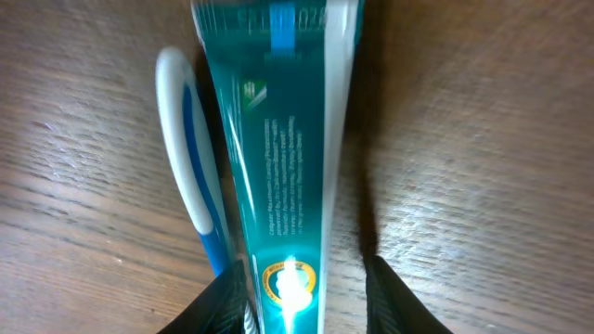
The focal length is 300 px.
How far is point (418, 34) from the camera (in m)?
0.067
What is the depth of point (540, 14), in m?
0.062
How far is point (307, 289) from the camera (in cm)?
8.6
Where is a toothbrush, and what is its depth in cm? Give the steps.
Pixel: (187, 135)
Edges: (171, 166), (213, 156)
Size in the image = sqrt((213 - 171)^2 + (166 - 156)^2) = 43 px
Physical size ≈ 1.1 cm
Depth = focal length * physical size / size in the image = 300 * 1.1 / 43 = 7.7 cm
